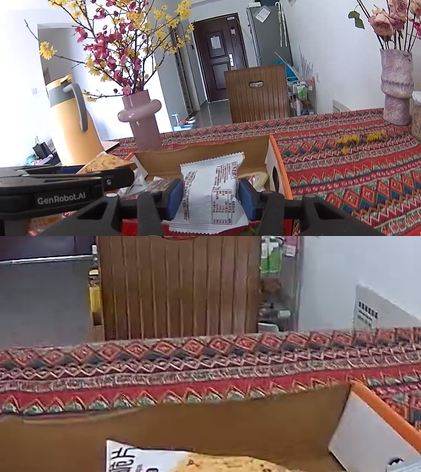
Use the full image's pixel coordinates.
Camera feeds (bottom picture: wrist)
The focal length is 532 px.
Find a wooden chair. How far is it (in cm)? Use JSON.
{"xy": [177, 260], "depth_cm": 120.8}
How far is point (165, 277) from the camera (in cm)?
121.6
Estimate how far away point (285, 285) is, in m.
2.226
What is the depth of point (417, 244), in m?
1.294
